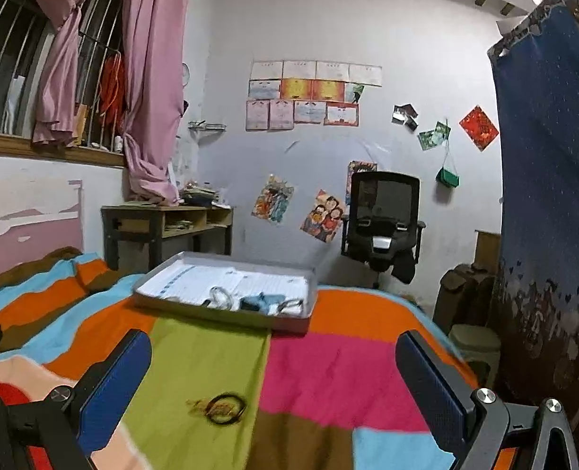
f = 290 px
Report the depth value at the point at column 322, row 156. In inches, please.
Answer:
92.4 inches
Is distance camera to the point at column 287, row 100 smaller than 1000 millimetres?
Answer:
no
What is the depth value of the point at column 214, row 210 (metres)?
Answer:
2.028 metres
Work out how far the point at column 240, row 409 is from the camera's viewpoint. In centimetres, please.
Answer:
34.8 centimetres
